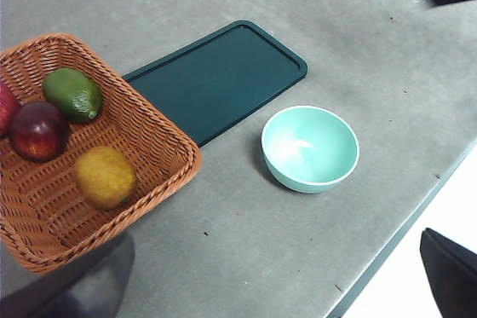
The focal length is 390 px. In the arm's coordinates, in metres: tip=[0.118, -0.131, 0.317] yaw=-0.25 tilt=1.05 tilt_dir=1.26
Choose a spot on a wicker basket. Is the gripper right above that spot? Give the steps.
Wicker basket: at (51, 199)
Spot straight below the gripper: below the image
Error right in the image ≈ -0.227 m
Error up in the image ≈ 0.175 m
Image right, in the arm's axes = (cos(yaw), sin(yaw)) = (cos(-0.25), sin(-0.25)) = (0.969, -0.247)
Image up, in the arm's axes = (-sin(yaw), cos(yaw)) = (0.247, 0.969)
Move = error right * image right + error up * image up = -0.227 * (0.969, -0.247) + 0.175 * (0.247, 0.969) = (-0.177, 0.226) m
Target = tip + move = (0.118, -0.131) + (-0.177, 0.226) = (-0.059, 0.095) m
Length of the move = sqrt((-0.177)^2 + 0.226^2) = 0.287 m
Lined up (within 0.02 m)? 0.287 >= 0.02, so no
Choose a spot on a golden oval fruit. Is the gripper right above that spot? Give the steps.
Golden oval fruit: at (104, 177)
Spot straight below the gripper: below the image
Error right in the image ≈ -0.161 m
Error up in the image ≈ 0.178 m
Image right, in the arm's axes = (cos(yaw), sin(yaw)) = (cos(-0.25), sin(-0.25)) = (0.969, -0.247)
Image up, in the arm's axes = (-sin(yaw), cos(yaw)) = (0.247, 0.969)
Move = error right * image right + error up * image up = -0.161 * (0.969, -0.247) + 0.178 * (0.247, 0.969) = (-0.112, 0.212) m
Target = tip + move = (0.118, -0.131) + (-0.112, 0.212) = (0.006, 0.081) m
Length of the move = sqrt((-0.112)^2 + 0.212^2) = 0.240 m
Lined up (within 0.02 m)? 0.240 >= 0.02, so no
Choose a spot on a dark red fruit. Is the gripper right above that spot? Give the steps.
Dark red fruit: at (38, 130)
Spot straight below the gripper: below the image
Error right in the image ≈ -0.239 m
Error up in the image ≈ 0.226 m
Image right, in the arm's axes = (cos(yaw), sin(yaw)) = (cos(-0.25), sin(-0.25)) = (0.969, -0.247)
Image up, in the arm's axes = (-sin(yaw), cos(yaw)) = (0.247, 0.969)
Move = error right * image right + error up * image up = -0.239 * (0.969, -0.247) + 0.226 * (0.247, 0.969) = (-0.176, 0.278) m
Target = tip + move = (0.118, -0.131) + (-0.176, 0.278) = (-0.058, 0.147) m
Length of the move = sqrt((-0.176)^2 + 0.278^2) = 0.329 m
Lined up (within 0.02 m)? 0.329 >= 0.02, so no
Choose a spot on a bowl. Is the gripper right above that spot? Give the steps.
Bowl: at (309, 148)
Spot straight below the gripper: below the image
Error right in the image ≈ 0.067 m
Error up in the image ≈ 0.275 m
Image right, in the arm's axes = (cos(yaw), sin(yaw)) = (cos(-0.25), sin(-0.25)) = (0.969, -0.247)
Image up, in the arm's axes = (-sin(yaw), cos(yaw)) = (0.247, 0.969)
Move = error right * image right + error up * image up = 0.067 * (0.969, -0.247) + 0.275 * (0.247, 0.969) = (0.133, 0.250) m
Target = tip + move = (0.118, -0.131) + (0.133, 0.250) = (0.251, 0.119) m
Length of the move = sqrt(0.133^2 + 0.250^2) = 0.283 m
Lined up (within 0.02 m)? 0.283 >= 0.02, so no
